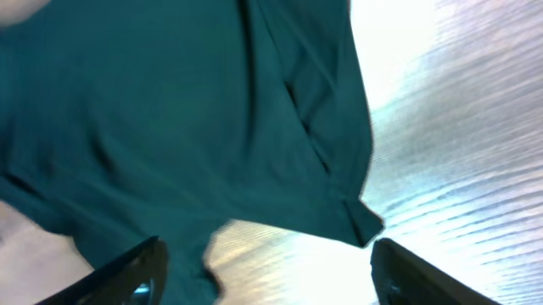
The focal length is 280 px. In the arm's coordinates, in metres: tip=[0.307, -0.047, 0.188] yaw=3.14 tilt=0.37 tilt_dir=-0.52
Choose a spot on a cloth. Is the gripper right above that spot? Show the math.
Cloth: at (185, 118)
Spot straight below the gripper: (332, 140)
Gap right in the picture ≈ -0.176 m
Gap up in the picture ≈ 0.014 m
Picture right, in the arm's axes = (cos(yaw), sin(yaw)) = (cos(3.14), sin(3.14)) = (-1.000, 0.002)
Picture up, in the arm's axes = (-sin(yaw), cos(yaw)) = (-0.002, -1.000)
Move = gap right × picture right + gap up × picture up = -0.176 × (-1.000, 0.002) + 0.014 × (-0.002, -1.000) = (0.176, -0.014) m
Target = tip + move = (0.307, -0.047) + (0.176, -0.014) = (0.483, -0.061) m
Distance to move = √(0.176² + (-0.014)²) = 0.177 m
Lined up (within 0.02 m)? 0.177 ≥ 0.02, so no
